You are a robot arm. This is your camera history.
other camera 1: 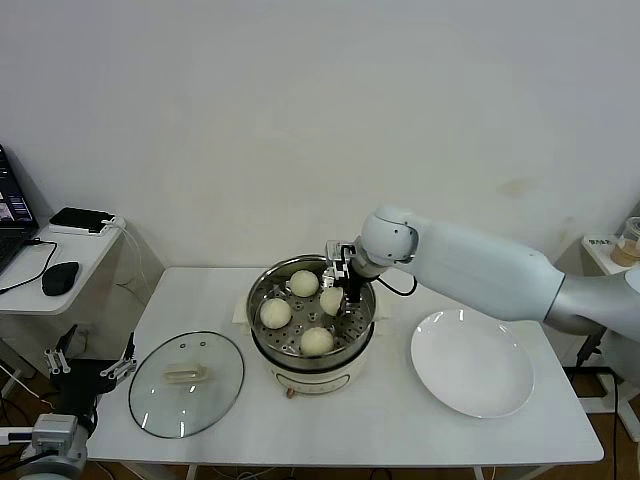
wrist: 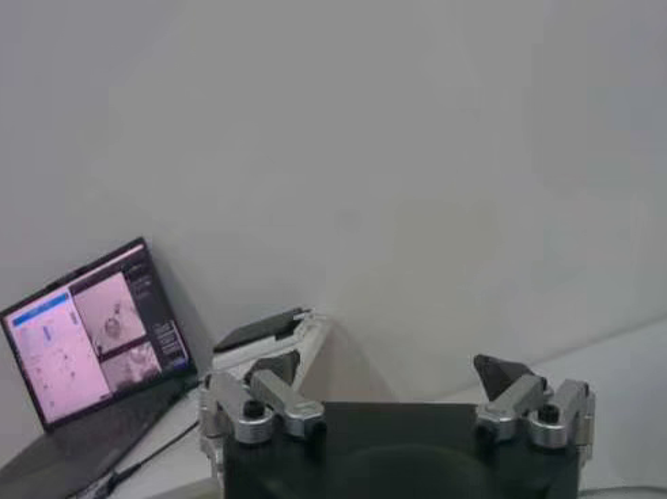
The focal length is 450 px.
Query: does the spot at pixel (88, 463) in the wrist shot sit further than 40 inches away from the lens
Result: no
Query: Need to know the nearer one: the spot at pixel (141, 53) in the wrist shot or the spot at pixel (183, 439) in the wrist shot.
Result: spot at pixel (183, 439) in the wrist shot
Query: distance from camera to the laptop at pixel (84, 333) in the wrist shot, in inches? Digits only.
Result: 33.5
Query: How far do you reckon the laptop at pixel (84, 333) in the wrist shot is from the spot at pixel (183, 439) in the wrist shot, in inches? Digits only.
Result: 16.6
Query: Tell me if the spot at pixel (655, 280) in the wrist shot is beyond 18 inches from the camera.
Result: yes
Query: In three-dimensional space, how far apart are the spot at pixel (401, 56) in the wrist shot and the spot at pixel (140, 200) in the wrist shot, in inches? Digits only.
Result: 19.3
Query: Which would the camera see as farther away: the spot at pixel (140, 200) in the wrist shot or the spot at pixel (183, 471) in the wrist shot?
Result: spot at pixel (140, 200) in the wrist shot
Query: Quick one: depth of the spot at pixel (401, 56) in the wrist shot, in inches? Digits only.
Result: 24.4
